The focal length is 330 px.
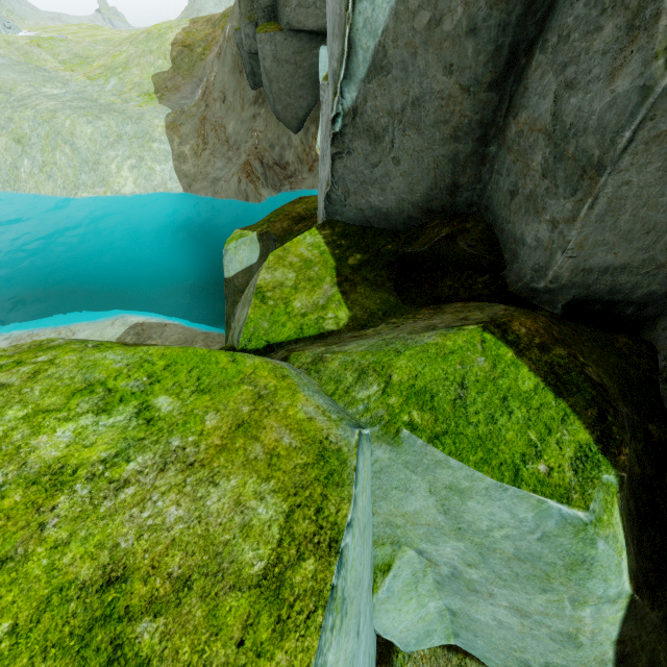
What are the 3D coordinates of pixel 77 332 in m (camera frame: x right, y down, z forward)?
(-11.06, -0.02, 14.42)

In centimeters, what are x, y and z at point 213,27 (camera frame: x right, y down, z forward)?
(-1066, -2709, 2953)

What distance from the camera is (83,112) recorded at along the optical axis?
24375 mm

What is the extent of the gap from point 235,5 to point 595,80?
28.0 metres

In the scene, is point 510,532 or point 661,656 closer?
point 510,532

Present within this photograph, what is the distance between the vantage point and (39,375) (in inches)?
76.2

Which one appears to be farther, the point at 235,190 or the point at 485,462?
the point at 235,190

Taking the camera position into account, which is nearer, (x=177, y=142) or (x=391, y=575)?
(x=391, y=575)

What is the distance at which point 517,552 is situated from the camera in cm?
223

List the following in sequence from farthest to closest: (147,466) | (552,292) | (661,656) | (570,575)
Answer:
(552,292), (661,656), (570,575), (147,466)

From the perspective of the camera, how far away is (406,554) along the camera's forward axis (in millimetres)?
2539

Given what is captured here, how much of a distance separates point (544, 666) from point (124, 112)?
112ft

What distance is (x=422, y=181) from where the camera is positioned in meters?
4.93

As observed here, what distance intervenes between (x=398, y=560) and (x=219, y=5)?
73702mm

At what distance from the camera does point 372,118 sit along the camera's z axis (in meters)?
4.57

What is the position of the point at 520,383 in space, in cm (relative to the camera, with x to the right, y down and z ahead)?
(142, 38, 254)

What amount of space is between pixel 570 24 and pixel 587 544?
13.9 ft

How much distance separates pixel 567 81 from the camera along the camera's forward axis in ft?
10.2

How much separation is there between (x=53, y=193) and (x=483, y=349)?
31191mm

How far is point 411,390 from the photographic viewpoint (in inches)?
97.3

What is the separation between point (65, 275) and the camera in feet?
76.1

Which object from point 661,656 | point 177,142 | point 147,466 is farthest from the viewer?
point 177,142

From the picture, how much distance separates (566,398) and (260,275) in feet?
14.6
